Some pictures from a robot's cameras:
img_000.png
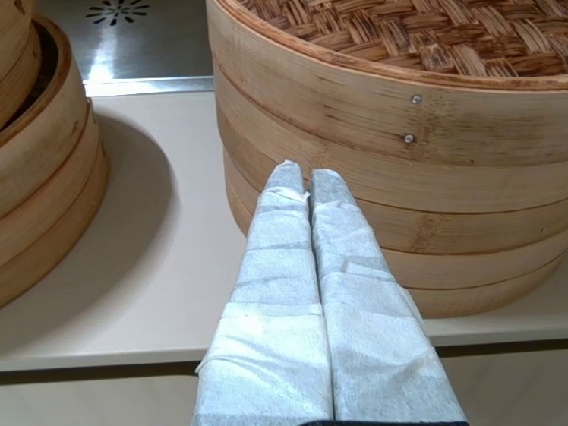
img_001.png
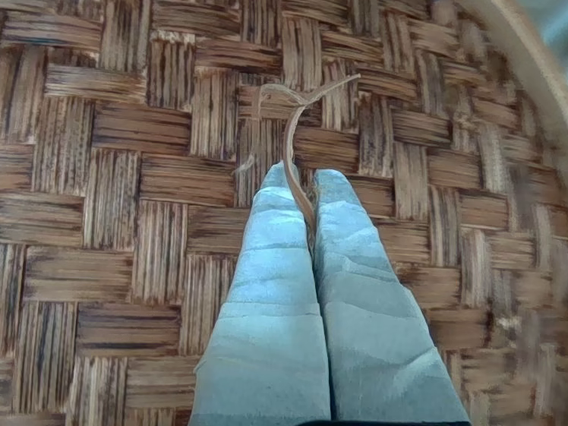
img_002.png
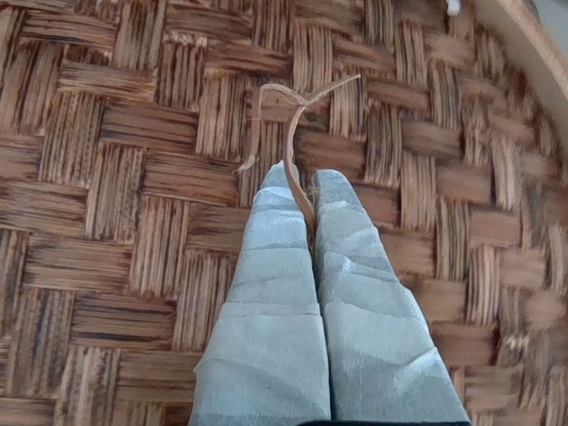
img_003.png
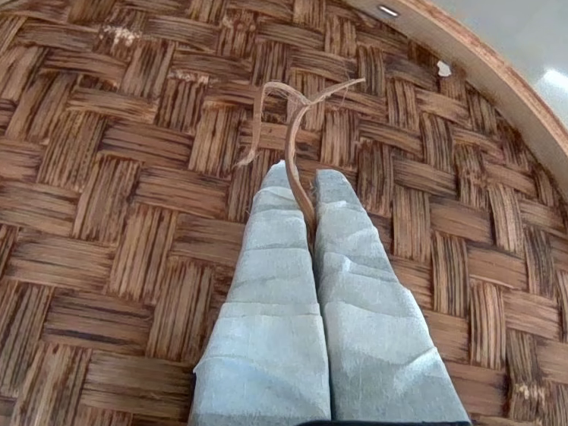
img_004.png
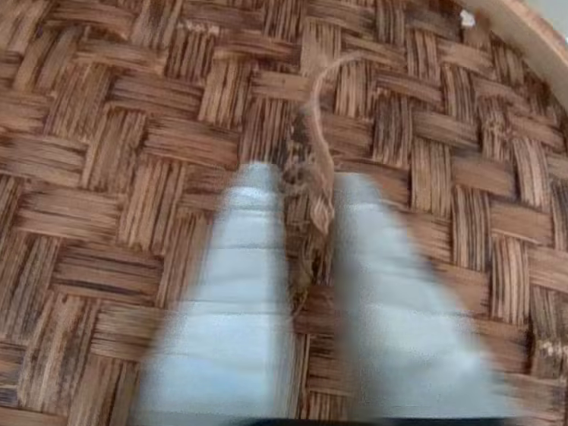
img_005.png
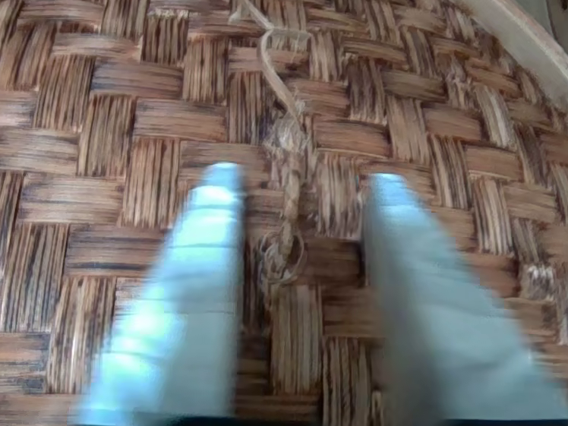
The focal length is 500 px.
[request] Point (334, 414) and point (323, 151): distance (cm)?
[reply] 7.5 cm
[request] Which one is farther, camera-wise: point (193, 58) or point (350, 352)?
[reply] point (193, 58)
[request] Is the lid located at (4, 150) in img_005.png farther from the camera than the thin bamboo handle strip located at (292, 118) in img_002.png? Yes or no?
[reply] no
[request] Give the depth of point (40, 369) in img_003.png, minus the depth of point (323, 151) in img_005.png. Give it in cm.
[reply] -3.4 cm
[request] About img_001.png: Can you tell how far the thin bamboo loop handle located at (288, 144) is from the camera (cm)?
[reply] 15.8 cm
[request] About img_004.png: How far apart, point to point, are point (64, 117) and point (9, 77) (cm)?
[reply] 2.2 cm
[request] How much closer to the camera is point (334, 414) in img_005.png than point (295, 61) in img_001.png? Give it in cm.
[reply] 3.6 cm
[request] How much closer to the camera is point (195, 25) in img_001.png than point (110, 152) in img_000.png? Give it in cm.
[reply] 25.7 cm
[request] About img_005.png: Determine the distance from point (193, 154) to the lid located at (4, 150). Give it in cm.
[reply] 5.2 cm
